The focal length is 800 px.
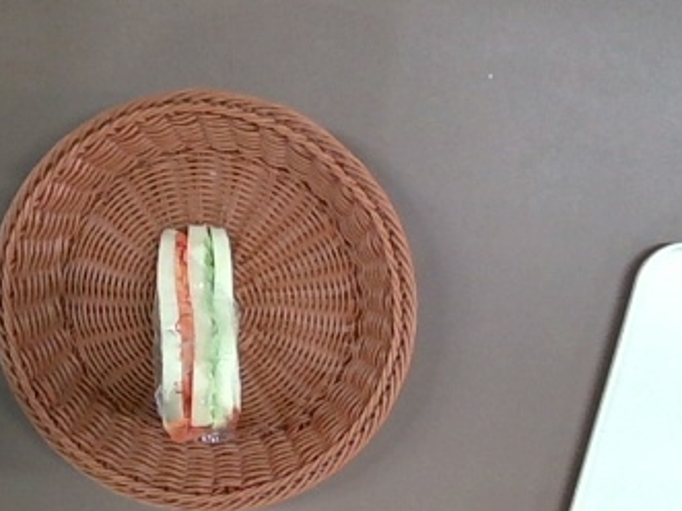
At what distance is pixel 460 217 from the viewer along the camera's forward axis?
23.42 inches

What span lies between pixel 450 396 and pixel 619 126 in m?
0.232

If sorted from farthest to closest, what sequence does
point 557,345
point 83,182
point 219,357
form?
point 557,345, point 83,182, point 219,357

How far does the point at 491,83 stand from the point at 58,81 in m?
0.310

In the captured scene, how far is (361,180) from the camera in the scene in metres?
0.537

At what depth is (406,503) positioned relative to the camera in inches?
24.35

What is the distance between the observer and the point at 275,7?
578 millimetres

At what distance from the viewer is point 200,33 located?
0.579 metres

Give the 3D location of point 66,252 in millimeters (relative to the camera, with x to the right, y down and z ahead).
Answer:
(-201, -2, 581)

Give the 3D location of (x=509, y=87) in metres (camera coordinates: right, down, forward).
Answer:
(0.120, -0.119, 0.586)

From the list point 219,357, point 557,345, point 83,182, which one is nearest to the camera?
point 219,357

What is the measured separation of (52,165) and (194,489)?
247 millimetres

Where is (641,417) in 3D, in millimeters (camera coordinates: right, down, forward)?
(230, 124, 610)

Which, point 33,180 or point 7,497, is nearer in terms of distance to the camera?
point 33,180

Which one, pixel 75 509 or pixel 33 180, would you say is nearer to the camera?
pixel 33 180

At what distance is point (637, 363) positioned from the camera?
60.5cm

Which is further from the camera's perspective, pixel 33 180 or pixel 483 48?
pixel 483 48

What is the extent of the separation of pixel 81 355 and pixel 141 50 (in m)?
0.227

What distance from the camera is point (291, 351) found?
1.931 ft

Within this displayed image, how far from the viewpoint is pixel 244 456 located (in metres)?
0.583

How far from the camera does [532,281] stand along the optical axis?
601 millimetres

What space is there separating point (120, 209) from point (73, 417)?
156mm

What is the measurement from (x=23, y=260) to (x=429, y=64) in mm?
318
